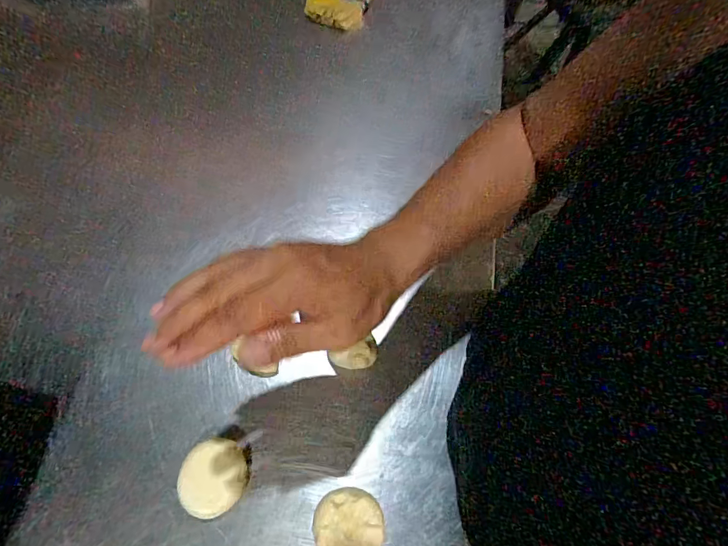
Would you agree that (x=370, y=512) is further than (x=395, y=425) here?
No

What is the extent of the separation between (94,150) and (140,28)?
29.0cm

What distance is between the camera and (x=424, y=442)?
0.44m

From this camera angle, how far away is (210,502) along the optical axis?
1.289ft

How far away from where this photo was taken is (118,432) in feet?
1.44

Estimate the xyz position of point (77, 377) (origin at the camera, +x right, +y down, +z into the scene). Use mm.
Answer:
(-324, 117, 451)

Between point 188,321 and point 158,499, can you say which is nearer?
point 188,321

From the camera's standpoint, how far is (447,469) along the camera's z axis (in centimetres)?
43.6

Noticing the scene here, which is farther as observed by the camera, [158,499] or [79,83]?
[79,83]

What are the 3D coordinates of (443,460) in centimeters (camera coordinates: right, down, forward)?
(7.7, 18.6, 43.9)

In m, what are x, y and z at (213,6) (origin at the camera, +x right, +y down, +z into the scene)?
(-0.316, -0.558, 0.810)

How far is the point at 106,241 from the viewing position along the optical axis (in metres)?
0.92

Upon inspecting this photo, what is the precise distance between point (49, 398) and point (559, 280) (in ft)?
1.84

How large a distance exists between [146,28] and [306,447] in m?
0.92

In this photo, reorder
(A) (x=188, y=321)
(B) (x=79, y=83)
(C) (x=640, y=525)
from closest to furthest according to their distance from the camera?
(A) (x=188, y=321), (C) (x=640, y=525), (B) (x=79, y=83)

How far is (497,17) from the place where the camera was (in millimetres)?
711

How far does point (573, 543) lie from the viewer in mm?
397

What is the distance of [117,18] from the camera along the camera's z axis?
0.80 m

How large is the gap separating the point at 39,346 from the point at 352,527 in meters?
0.38

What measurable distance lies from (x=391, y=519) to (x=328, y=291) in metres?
0.29

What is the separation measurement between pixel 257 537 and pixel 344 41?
29.52 inches

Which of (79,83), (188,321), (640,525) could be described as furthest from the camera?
(79,83)

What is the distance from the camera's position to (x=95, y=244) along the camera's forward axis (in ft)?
3.02
